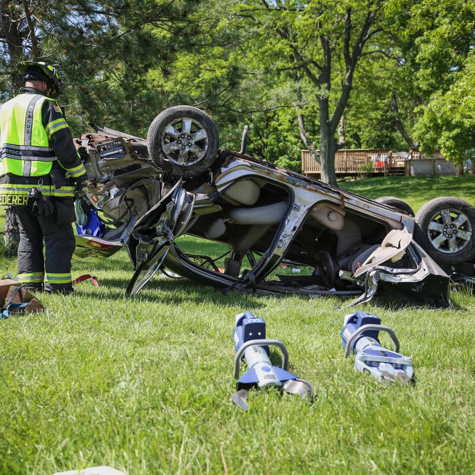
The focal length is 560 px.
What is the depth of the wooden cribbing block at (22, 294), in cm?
450.8
